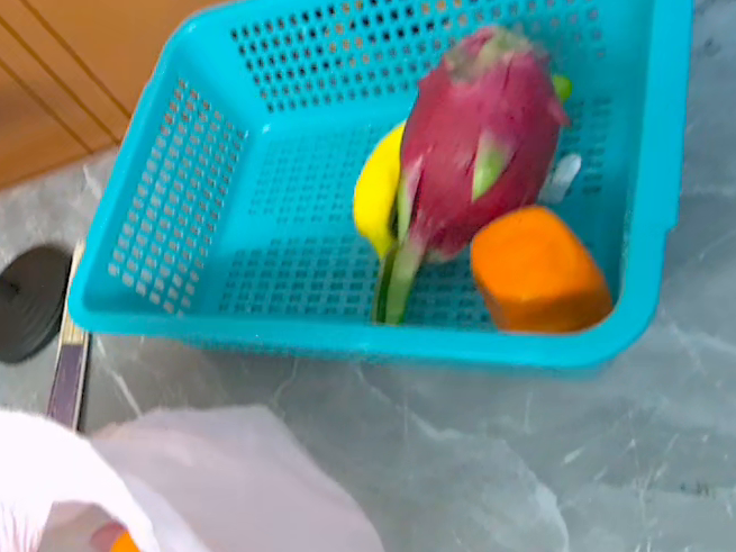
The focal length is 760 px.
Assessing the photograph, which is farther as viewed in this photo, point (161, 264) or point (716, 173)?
point (161, 264)

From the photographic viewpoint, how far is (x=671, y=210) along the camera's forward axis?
0.359 meters

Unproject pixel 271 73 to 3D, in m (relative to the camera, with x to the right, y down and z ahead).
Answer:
(-0.081, -0.151, 0.598)

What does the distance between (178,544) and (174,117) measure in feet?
1.283

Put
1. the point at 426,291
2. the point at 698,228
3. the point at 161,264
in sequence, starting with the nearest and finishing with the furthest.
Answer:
the point at 698,228, the point at 426,291, the point at 161,264

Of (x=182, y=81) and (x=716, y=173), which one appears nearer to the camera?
(x=716, y=173)

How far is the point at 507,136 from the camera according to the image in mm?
442

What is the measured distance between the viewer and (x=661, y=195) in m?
0.364

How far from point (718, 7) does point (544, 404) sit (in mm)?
261

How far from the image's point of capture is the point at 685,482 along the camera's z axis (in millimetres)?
409

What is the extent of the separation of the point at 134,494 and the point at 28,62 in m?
0.554

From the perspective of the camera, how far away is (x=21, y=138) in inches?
29.79

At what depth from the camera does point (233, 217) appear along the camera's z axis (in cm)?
60.6

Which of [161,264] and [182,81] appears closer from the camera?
[161,264]

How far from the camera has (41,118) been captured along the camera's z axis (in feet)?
2.400

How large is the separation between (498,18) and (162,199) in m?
0.256

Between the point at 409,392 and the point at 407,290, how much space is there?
2.30 inches

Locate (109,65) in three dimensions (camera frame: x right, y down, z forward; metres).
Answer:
(-0.246, -0.187, 0.677)

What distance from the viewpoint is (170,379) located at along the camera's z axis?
21.95 inches

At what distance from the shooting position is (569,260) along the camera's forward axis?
0.408m

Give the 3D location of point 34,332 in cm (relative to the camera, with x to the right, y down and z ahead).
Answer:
(-30.0, 4.8, 62.9)

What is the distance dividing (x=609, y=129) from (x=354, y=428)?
0.758 ft

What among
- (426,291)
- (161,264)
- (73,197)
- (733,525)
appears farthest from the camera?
(73,197)
